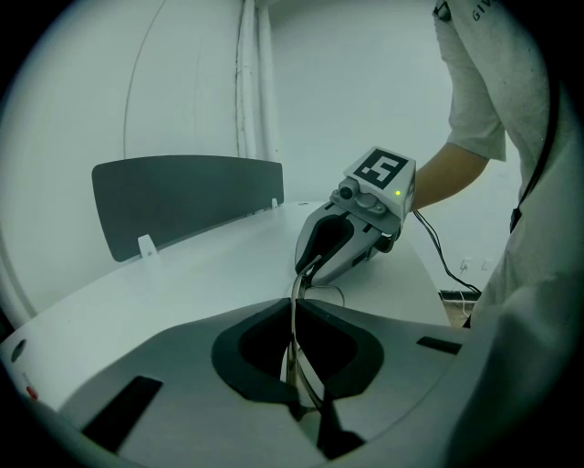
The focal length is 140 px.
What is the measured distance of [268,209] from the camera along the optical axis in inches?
29.85

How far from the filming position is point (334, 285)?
7.40 inches

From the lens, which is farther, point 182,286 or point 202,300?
point 182,286

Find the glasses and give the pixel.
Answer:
(296, 290)

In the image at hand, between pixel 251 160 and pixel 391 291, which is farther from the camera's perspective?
pixel 251 160

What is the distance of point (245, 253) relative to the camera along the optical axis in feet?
0.940

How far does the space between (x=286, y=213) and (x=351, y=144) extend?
24.06 inches

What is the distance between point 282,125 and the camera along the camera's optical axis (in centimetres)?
79.6

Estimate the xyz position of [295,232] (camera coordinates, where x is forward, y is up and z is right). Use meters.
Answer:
(0.399, -0.002, 0.007)

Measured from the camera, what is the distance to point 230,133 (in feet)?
1.934

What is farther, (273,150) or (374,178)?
(273,150)

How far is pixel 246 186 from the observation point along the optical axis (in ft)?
1.901

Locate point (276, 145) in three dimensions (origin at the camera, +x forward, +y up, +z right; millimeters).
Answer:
(791, 548, -101)

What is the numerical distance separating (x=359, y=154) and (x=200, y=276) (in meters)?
0.976

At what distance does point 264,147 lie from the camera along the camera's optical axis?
79.6cm

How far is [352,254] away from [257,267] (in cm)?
16.2

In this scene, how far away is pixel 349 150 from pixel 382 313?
2.987ft

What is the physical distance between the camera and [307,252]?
171 millimetres
